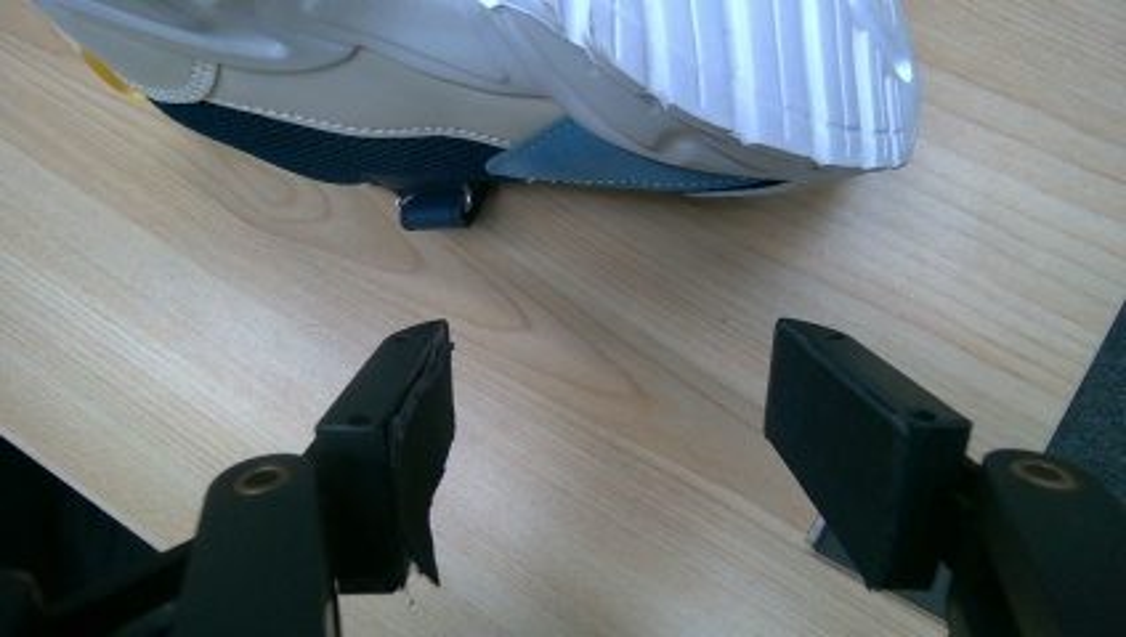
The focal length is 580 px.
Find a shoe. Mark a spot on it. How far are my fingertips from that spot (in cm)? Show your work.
Where the fingertips would meet: pixel (607, 362), depth ≈ 11.2 cm
Shoe: pixel (431, 99), depth ≈ 12.1 cm
Ahead = object depth - fingertip depth = 12.1 - 11.2 = 0.9 cm
Right of the fingertips ≈ -3.6 cm
Down from the fingertips ≈ -5.5 cm
Distance = sqrt(ahead^2 + right^2 + down^2) = sqrt(0.9^2 + (-3.6)^2 + (-5.5)^2) = 6.6 cm
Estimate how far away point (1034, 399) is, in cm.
15.8
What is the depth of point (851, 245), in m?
0.168
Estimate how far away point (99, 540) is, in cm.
18.3
